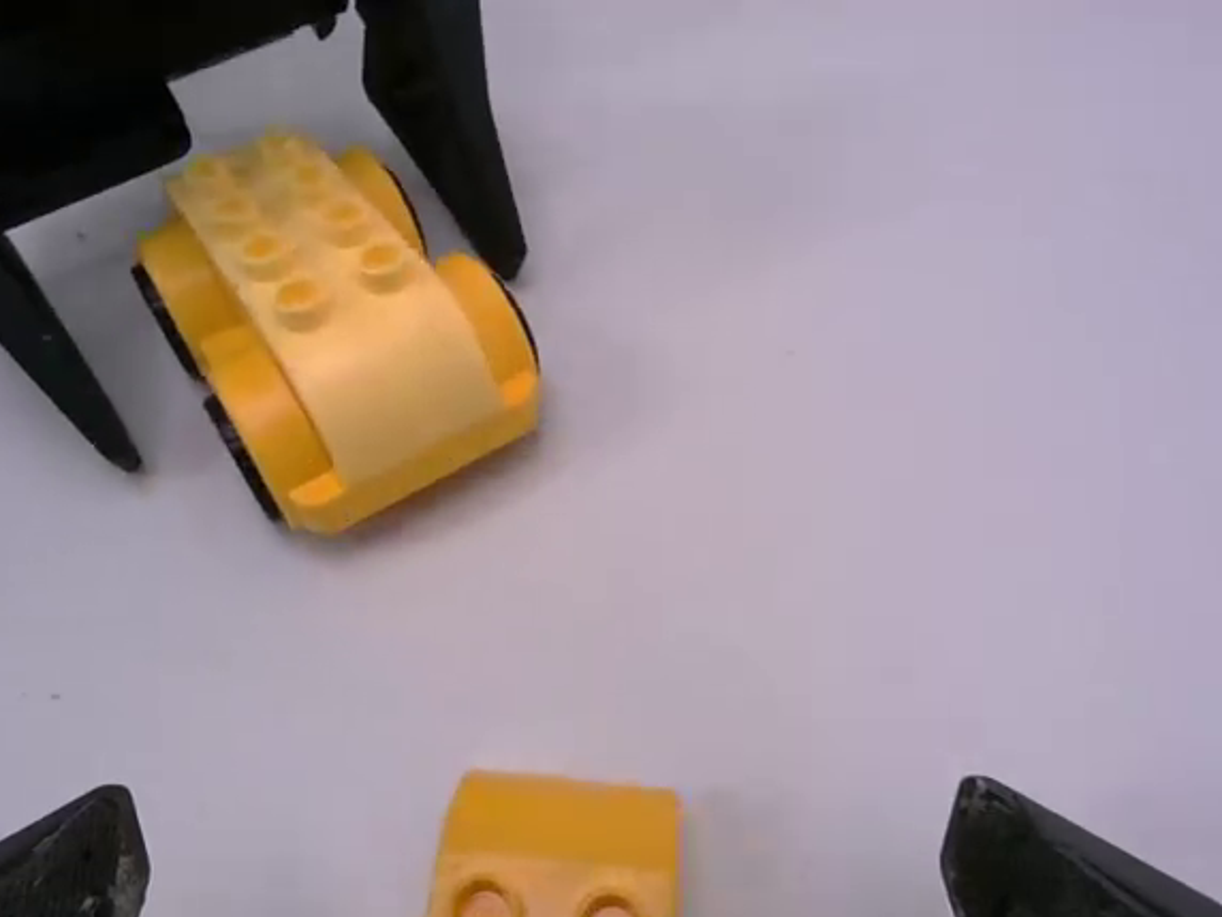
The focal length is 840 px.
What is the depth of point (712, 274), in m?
0.206
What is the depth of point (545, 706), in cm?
14.5
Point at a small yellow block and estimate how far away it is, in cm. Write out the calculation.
Location: (550, 858)
Edges: (430, 897), (677, 911)
Size in pixels = sqrt((677 - 430)**2 + (911 - 897)**2) = 247 px
Physical size ~ 3.2 cm
Distance = focal length * physical size / size in pixels = 840 * 3.2 / 247 = 10.9 cm
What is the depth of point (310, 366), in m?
0.141
